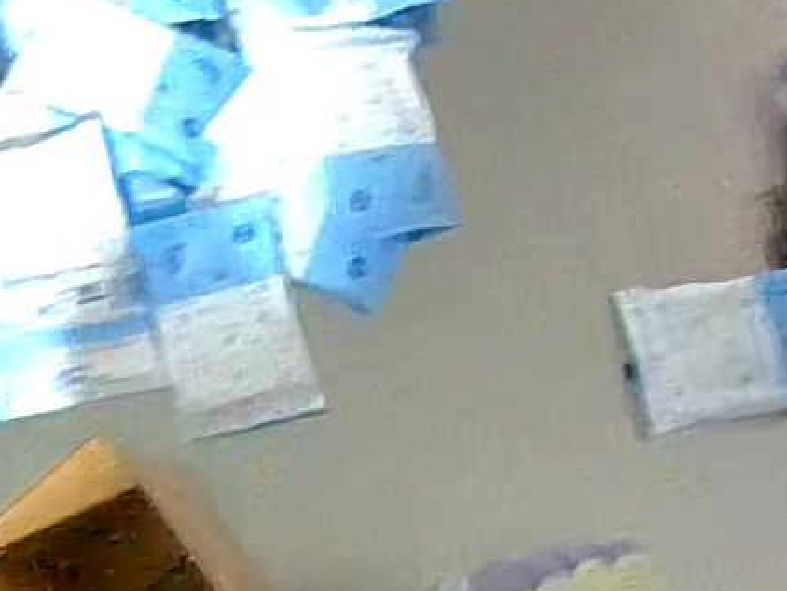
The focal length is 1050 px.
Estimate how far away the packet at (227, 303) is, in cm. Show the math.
Edges: (198, 208), (255, 429)
Physical size: about 13.2 cm
Size in pixels = sqrt((255 - 198)^2 + (429 - 208)^2) = 228 px
Distance from the camera = focal length * physical size / size in pixels = 1050 * 13.2 / 228 = 60.8 cm
